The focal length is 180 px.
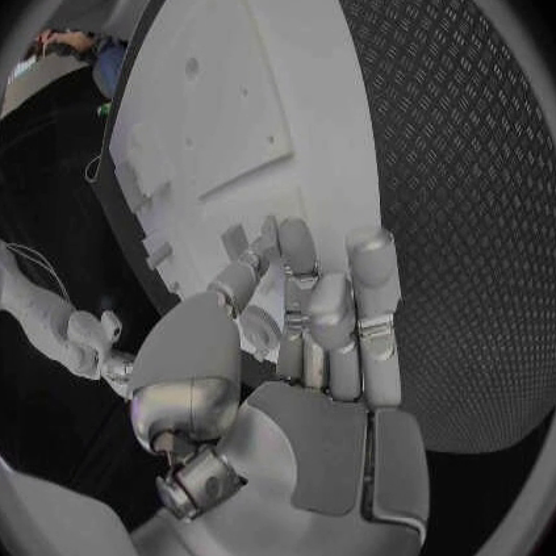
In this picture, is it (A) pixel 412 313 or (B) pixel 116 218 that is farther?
(B) pixel 116 218

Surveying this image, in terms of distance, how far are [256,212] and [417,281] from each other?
132 millimetres

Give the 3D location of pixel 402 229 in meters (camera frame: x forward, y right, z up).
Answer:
(0.101, 0.084, 0.026)

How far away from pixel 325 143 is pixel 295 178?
0.028 m

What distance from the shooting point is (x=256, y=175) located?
0.127 meters

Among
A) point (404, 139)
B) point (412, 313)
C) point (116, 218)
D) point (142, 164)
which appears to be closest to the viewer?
point (404, 139)

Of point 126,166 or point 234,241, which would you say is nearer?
point 234,241

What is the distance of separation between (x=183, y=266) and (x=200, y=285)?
0.036m

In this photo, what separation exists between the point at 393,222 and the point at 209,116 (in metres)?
0.146

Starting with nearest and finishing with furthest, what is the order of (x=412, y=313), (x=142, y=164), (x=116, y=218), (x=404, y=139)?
(x=404, y=139) < (x=412, y=313) < (x=142, y=164) < (x=116, y=218)

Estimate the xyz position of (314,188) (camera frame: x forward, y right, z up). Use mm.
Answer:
(112, 25, 48)

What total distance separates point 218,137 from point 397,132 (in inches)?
4.76

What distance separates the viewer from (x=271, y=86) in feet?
0.271

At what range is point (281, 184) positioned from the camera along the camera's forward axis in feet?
0.399

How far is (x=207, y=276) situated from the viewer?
0.773ft

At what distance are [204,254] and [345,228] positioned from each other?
16.7cm

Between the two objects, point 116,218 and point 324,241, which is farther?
point 116,218

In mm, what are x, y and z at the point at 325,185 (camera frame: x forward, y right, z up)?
(107, 31, 48)

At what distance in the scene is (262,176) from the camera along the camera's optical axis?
0.412 feet

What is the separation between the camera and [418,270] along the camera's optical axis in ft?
0.349

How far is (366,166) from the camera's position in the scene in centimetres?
9.0

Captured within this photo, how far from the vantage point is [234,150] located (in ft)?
0.376

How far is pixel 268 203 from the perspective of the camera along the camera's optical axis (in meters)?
0.127
